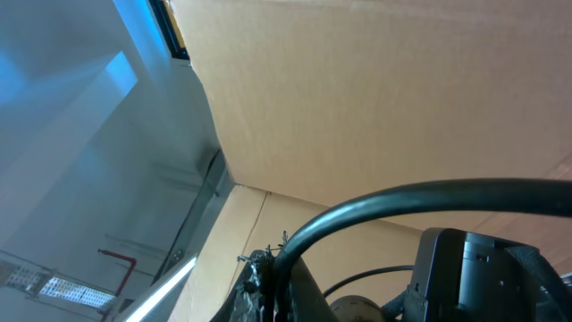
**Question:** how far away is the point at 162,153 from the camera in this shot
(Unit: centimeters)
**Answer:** around 389 cm

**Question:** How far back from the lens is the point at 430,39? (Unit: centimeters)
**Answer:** around 43 cm

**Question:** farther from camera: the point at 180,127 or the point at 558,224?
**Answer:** the point at 180,127

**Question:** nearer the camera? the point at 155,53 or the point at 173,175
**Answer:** the point at 155,53

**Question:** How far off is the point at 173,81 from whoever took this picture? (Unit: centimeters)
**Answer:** around 347 cm

